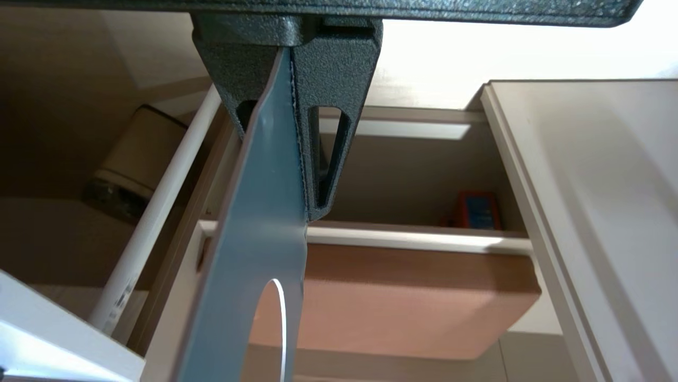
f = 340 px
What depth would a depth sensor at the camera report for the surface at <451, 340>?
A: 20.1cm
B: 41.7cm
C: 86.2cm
C
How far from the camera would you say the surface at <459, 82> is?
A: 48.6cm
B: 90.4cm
B
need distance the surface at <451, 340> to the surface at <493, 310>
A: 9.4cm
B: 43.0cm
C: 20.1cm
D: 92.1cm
C
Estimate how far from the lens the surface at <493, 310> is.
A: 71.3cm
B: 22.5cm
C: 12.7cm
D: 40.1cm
A
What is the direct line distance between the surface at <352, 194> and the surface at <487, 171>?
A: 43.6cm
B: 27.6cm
A
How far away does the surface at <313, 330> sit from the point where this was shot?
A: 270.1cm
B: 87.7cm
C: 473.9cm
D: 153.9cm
B
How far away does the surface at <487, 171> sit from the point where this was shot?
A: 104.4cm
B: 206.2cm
A
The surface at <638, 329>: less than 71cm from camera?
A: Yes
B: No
A
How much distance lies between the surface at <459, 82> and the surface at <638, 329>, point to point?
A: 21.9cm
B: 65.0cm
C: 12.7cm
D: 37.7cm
B
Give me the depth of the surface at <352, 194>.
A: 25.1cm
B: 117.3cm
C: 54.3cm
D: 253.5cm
B
